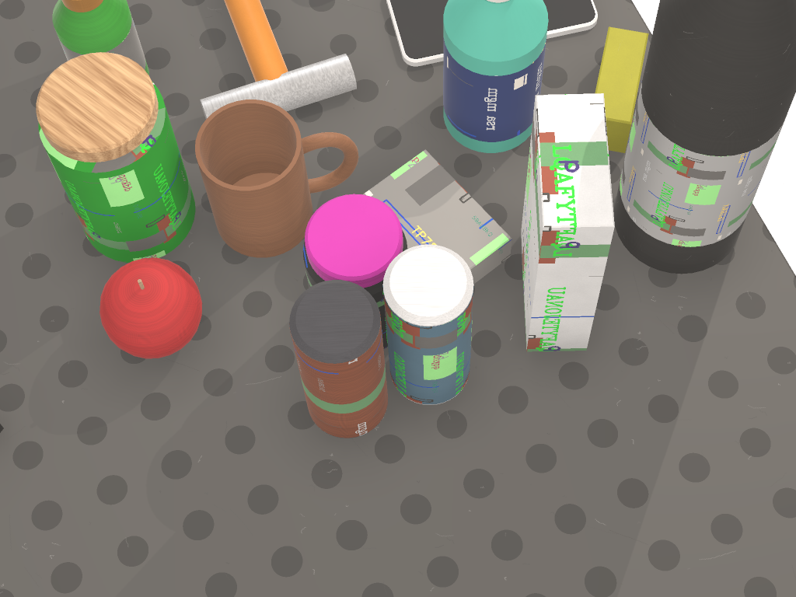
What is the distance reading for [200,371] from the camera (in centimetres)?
96.6

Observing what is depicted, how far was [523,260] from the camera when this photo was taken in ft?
3.208

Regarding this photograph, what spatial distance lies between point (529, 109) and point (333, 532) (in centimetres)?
32.0

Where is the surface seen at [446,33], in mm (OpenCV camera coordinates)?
(32, -173, 941)

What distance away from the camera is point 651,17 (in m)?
1.841

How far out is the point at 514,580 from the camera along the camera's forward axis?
90.0cm

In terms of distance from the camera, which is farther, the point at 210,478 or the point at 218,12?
the point at 218,12

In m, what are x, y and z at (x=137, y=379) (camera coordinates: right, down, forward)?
(-0.174, 0.054, 0.965)

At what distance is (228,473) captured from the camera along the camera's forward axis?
0.935 meters

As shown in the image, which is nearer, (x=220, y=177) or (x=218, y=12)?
(x=220, y=177)

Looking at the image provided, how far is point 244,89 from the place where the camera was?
1031 mm

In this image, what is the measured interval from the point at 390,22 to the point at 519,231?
7.89 inches

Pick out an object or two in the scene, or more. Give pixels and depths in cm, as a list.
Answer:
- box [565, 220]: 80.8 cm

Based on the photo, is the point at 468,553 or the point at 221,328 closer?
the point at 468,553

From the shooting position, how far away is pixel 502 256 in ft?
3.231

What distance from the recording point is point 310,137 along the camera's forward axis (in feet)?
3.104

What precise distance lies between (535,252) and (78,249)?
335mm

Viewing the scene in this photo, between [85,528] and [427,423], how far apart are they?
23.0cm
